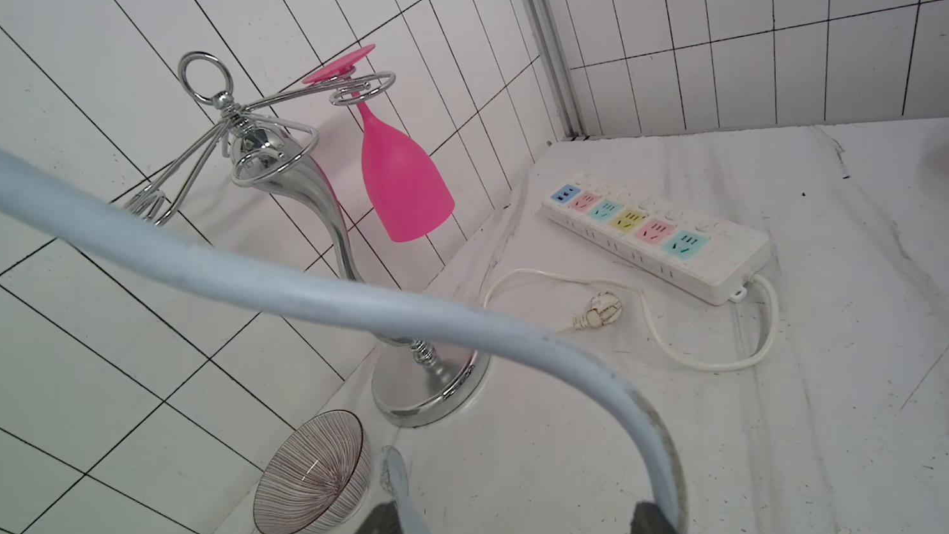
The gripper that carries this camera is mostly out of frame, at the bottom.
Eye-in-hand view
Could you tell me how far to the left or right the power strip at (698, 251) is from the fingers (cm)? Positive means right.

18.7

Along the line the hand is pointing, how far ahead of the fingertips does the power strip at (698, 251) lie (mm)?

321

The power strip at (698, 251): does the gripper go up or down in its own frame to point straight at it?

down

